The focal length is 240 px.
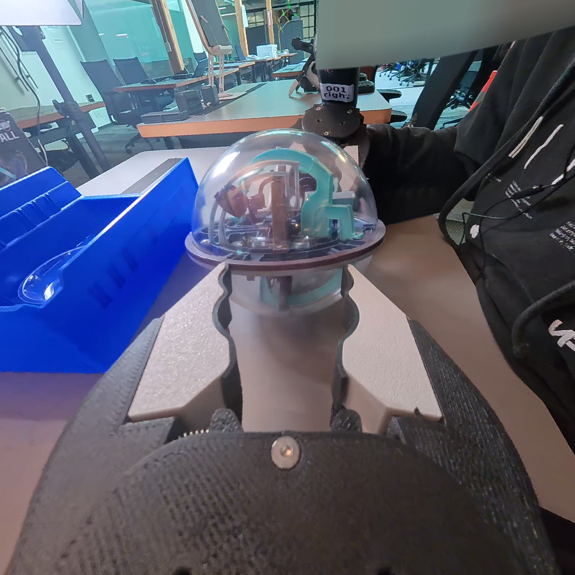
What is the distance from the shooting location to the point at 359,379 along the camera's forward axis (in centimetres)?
6.9

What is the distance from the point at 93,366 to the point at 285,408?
0.553 feet

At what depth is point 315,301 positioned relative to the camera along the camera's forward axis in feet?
0.52

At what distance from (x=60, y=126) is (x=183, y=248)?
2132 mm

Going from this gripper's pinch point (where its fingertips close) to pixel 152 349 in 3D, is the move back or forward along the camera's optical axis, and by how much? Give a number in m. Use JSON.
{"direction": "back", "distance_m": 0.075}

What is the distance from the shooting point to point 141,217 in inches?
9.72

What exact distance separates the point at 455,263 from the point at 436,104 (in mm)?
964

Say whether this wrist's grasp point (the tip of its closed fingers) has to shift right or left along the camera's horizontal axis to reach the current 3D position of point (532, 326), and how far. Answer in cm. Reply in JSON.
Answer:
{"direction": "right", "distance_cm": 17.9}

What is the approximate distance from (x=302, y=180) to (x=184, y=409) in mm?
131

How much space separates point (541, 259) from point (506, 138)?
154 mm

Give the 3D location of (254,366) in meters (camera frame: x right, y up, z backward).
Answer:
(-0.029, -0.070, -0.214)

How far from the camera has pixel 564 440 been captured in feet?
0.52

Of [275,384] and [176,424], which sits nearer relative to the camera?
[176,424]

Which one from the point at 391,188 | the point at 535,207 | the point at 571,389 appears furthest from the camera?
the point at 391,188

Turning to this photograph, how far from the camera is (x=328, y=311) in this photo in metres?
0.25

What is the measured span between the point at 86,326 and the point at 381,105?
820 mm

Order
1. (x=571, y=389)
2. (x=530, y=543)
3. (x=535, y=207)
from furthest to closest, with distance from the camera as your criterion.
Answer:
(x=535, y=207) → (x=571, y=389) → (x=530, y=543)

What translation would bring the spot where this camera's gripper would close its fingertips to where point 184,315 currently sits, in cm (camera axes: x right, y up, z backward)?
(-4.0, -2.5, 6.0)

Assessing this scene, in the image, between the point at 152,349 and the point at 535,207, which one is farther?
the point at 535,207

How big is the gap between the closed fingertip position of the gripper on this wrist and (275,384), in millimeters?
108

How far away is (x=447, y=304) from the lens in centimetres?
24.6

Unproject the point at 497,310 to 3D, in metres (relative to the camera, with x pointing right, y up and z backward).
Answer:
(0.197, -0.022, -0.227)

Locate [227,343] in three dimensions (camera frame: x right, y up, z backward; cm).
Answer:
(-2.0, -1.9, -8.1)

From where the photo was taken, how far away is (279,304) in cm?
15.7

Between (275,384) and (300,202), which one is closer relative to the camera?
(300,202)

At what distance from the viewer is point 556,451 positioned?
0.510 ft

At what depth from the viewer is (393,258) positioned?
30.5cm
